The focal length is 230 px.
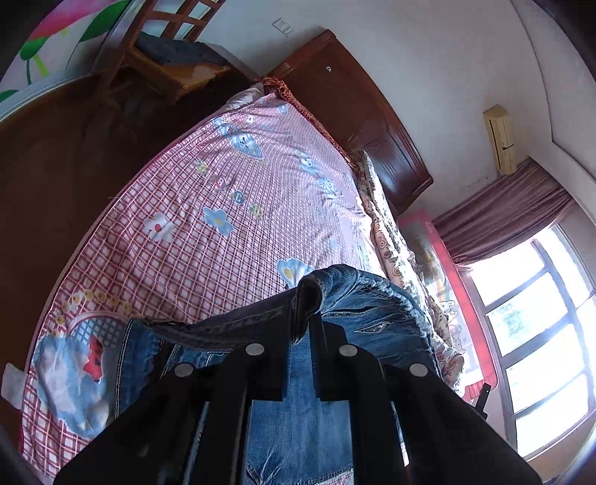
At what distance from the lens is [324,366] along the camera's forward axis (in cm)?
7.1

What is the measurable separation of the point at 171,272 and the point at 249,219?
201 mm

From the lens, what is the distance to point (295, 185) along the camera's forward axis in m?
0.682

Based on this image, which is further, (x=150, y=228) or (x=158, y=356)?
(x=150, y=228)

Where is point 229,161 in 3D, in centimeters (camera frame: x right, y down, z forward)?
(-14.5, -19.2, 45.1)

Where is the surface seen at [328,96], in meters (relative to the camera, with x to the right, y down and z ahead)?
(0.227, -1.136, 1.396)

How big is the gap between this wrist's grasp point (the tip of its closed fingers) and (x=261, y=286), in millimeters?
224

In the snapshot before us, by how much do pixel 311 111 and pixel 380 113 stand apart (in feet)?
1.864

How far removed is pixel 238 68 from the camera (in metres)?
1.033

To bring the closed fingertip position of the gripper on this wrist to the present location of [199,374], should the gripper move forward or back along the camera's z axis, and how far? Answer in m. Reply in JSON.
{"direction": "back", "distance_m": 0.066}

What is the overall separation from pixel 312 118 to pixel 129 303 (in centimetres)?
133.7

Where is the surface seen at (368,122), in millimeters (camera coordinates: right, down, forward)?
(571, -1025, 1563)

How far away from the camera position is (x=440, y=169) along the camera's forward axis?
6.301 feet

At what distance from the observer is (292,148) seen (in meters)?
0.816

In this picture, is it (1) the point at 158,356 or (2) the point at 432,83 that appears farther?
(2) the point at 432,83

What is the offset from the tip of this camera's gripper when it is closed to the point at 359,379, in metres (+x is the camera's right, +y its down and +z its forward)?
(0.019, 0.004, -0.070)

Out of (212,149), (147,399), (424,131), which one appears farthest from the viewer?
(424,131)

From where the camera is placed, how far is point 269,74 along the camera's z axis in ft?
3.898

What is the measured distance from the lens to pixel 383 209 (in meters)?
1.420

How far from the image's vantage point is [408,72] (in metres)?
1.273

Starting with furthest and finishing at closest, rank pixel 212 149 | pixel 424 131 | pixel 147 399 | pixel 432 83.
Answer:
pixel 424 131
pixel 432 83
pixel 212 149
pixel 147 399

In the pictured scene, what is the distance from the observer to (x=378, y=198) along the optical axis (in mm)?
1381

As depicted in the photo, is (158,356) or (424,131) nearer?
(158,356)

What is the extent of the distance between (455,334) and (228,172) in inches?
65.50

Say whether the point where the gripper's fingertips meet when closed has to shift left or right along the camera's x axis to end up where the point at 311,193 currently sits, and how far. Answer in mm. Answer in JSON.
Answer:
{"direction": "right", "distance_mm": 48}

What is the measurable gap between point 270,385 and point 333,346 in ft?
0.096

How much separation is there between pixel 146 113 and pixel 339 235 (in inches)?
36.74
